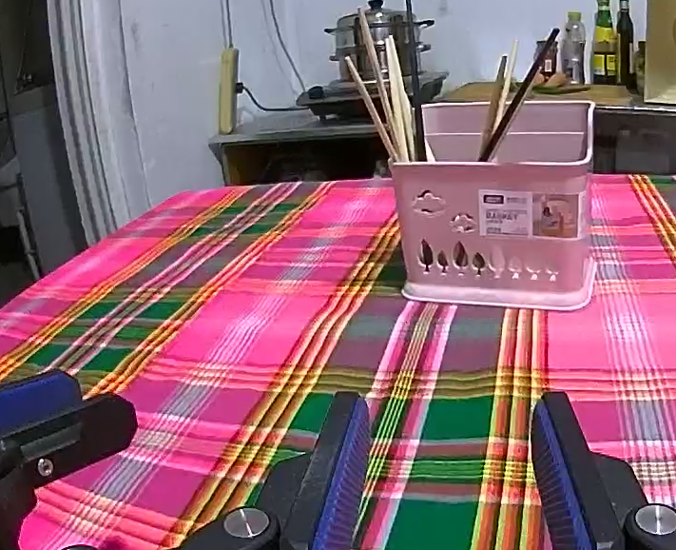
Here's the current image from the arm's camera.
Which is at less depth: pixel (303, 85) or pixel (618, 3)?
Answer: Pixel (618, 3).
Distance from pixel (41, 142) to pixel (176, 186)?
Answer: 0.73 m.
Would you say pixel (173, 192) lies more than 0.79 m from where the camera is? Yes or no?
Answer: Yes.
Answer this for the image: pixel (176, 186) closer to the camera than pixel (41, 142)? Yes or no?
Answer: Yes.
Say whether pixel (407, 2) sits closer to the lens than pixel (444, 215) does. Yes or no?
Answer: No.
